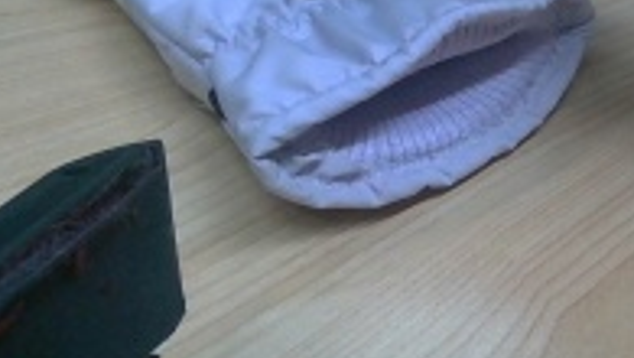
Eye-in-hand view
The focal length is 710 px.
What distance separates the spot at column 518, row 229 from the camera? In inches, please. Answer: It's 7.0 inches away.
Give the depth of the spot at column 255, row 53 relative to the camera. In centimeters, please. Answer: I'd estimate 18.5 centimeters.
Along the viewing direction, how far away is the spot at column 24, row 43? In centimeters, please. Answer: Close to 25.1 centimeters.
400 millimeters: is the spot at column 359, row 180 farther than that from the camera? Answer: nope
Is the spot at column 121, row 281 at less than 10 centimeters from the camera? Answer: yep
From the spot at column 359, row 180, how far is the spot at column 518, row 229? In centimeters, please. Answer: Estimated: 4.3 centimeters.
